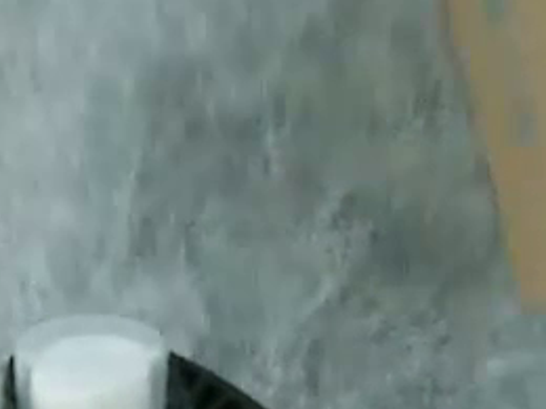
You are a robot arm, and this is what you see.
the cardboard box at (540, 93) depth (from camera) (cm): 17.5
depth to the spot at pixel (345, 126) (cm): 20.5
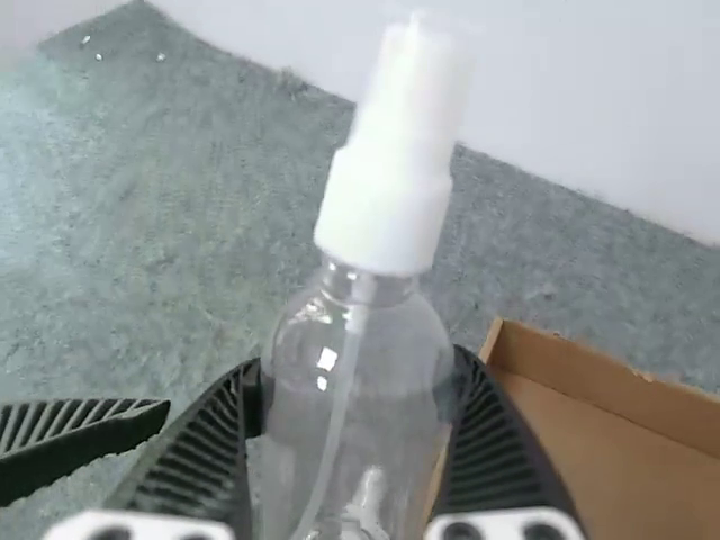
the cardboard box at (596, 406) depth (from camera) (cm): 37.3
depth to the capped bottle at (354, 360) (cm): 11.1
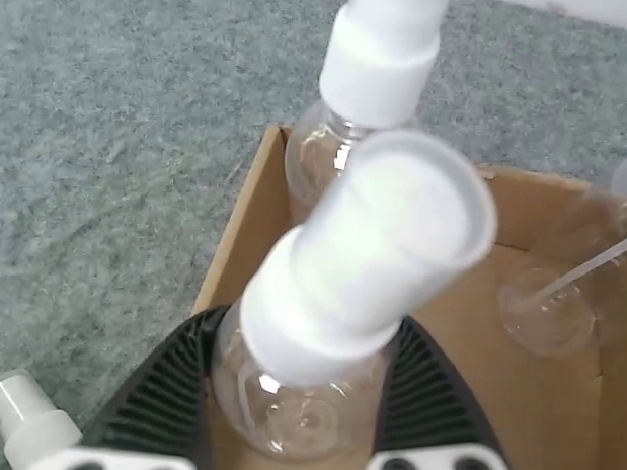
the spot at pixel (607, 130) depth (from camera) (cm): 32.7
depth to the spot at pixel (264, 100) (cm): 31.6
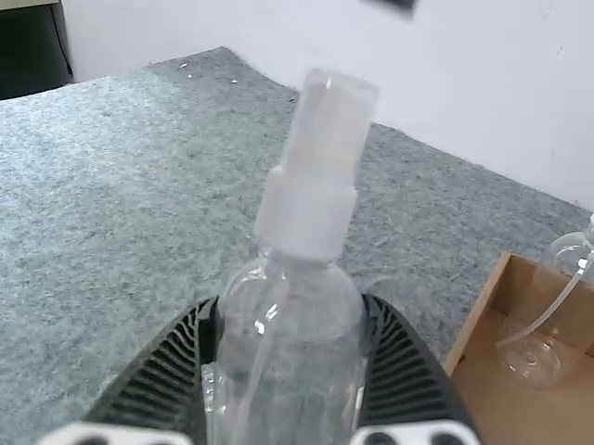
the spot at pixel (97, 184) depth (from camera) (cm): 34.7
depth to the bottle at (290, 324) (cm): 11.0
